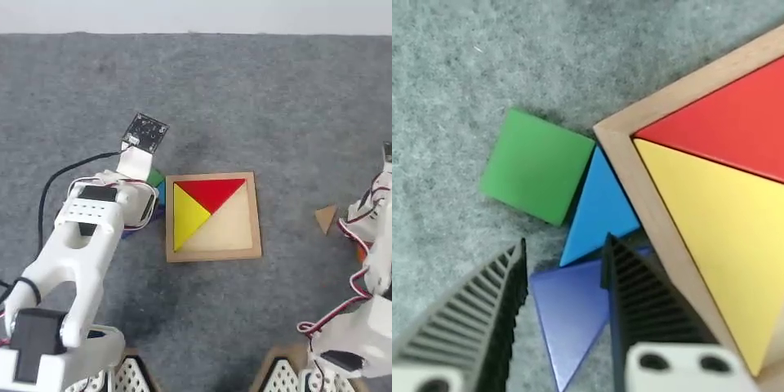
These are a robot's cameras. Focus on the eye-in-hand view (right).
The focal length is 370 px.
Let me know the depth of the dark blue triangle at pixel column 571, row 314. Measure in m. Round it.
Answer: 0.14 m.
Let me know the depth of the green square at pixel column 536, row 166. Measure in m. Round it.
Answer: 0.14 m.
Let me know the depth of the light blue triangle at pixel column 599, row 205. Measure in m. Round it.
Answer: 0.14 m.
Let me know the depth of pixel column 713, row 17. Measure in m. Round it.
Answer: 0.15 m.
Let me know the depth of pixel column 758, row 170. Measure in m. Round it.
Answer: 0.14 m.
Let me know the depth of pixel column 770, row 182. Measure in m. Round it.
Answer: 0.14 m.
